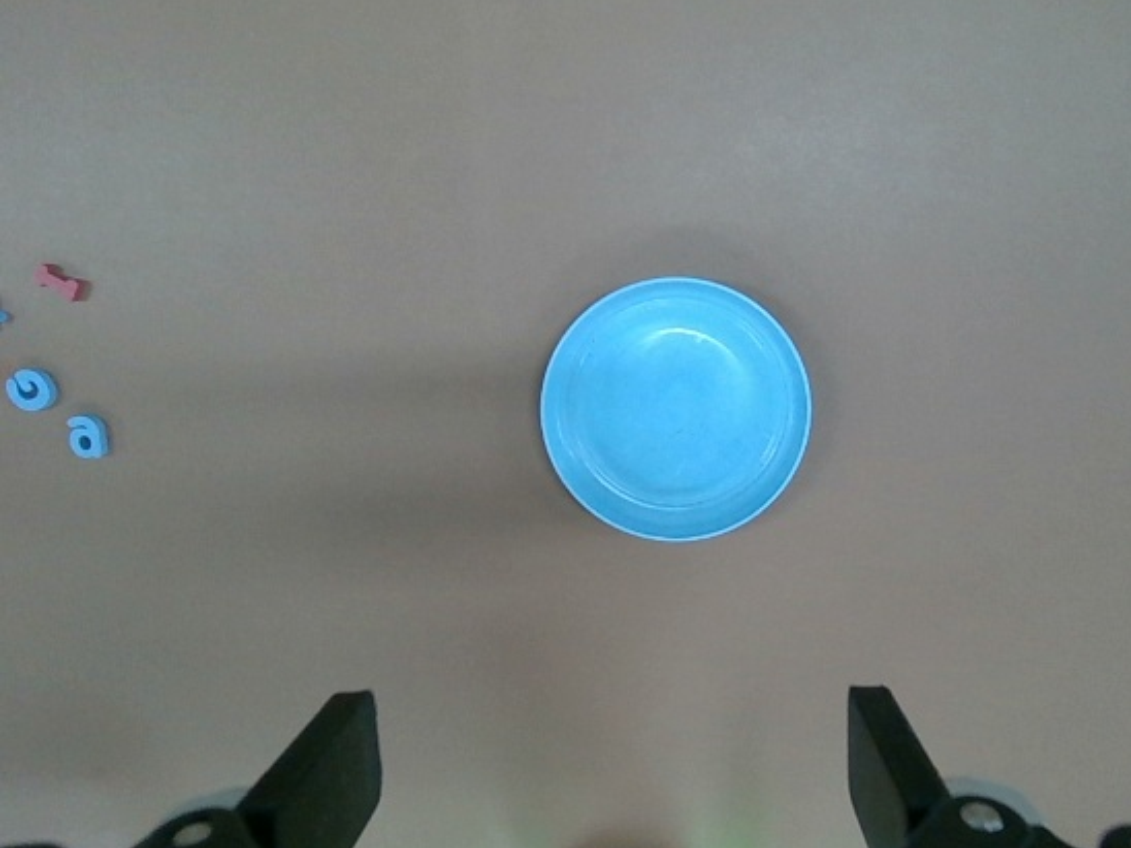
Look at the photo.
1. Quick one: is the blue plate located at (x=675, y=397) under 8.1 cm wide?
No
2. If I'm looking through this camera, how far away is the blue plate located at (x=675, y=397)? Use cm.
60.1
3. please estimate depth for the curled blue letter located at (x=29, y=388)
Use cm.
60.5
